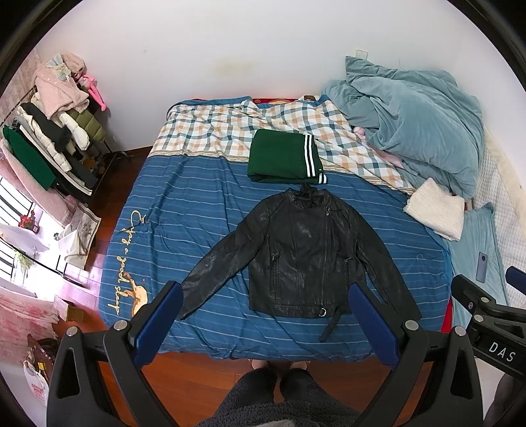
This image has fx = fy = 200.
How far from the camera would you say the black leather jacket at 304,243 is?
A: 1425 mm B: 649 mm

B

How wide must the gripper open to fit around the green garment at 285,157?
A: 1026 mm B: 541 mm C: 285 mm

C

What's the camera depth reading for the green garment at 285,157?
A: 232 mm B: 345 mm C: 514 mm D: 766 mm

D

